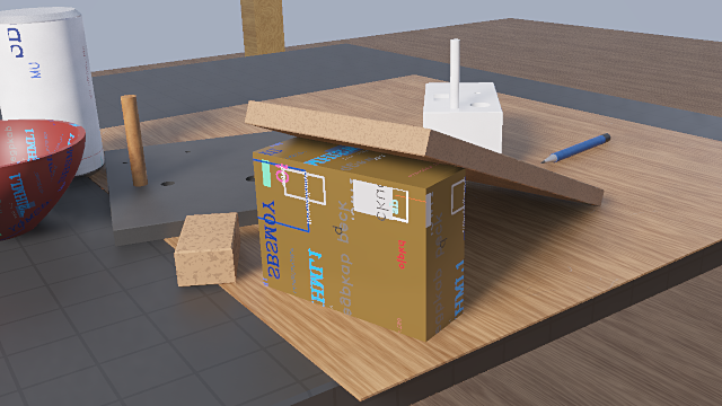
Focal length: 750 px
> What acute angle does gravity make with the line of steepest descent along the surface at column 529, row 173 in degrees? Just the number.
0
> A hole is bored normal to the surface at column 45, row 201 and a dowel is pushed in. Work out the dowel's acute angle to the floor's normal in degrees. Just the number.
51
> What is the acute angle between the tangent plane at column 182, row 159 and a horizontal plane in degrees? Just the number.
0
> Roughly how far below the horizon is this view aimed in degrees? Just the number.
20
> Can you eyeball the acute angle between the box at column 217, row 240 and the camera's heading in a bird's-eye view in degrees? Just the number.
5
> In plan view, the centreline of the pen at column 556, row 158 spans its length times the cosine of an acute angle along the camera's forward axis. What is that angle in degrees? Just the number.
48
